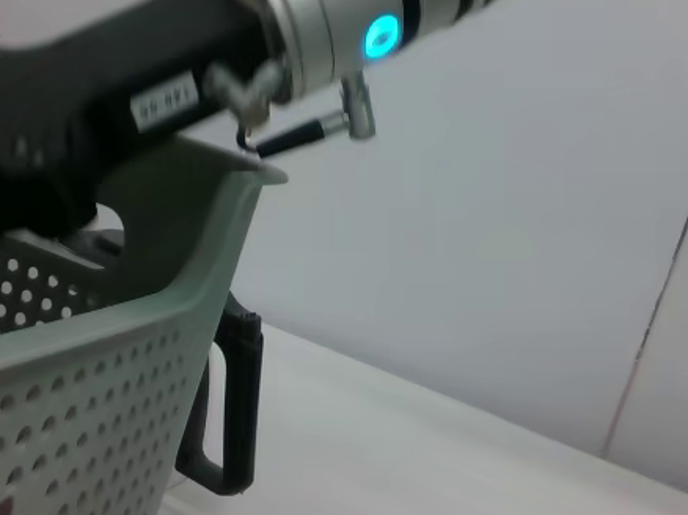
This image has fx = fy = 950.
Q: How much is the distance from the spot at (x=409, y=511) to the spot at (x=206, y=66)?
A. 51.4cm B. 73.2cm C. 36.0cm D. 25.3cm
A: C.
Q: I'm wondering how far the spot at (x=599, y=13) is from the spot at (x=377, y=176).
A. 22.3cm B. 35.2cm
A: A.
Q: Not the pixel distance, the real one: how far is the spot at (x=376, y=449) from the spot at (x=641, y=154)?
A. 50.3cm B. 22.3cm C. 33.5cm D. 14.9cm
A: C.
